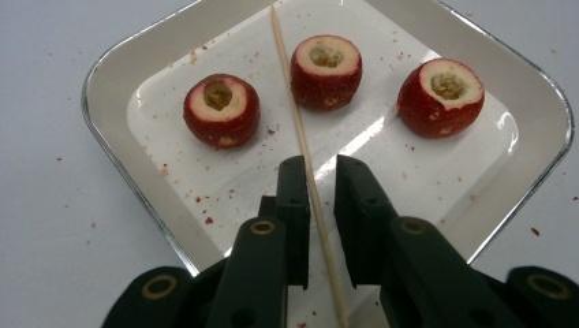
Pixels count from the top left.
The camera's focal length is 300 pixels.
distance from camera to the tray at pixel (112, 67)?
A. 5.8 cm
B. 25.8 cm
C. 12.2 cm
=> C.
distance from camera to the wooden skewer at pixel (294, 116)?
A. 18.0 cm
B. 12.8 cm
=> B.
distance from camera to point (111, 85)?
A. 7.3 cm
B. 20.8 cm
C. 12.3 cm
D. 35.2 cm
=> C.
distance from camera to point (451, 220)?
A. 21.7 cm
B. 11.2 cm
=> B.
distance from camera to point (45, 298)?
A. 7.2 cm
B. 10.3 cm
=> B.
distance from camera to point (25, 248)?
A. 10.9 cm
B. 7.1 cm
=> A.
